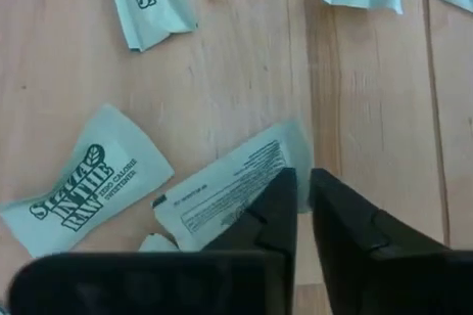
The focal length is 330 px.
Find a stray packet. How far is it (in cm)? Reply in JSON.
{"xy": [115, 170], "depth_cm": 12.1}
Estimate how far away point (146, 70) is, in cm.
12.4
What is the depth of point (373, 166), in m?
0.12
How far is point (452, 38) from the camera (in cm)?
12.0
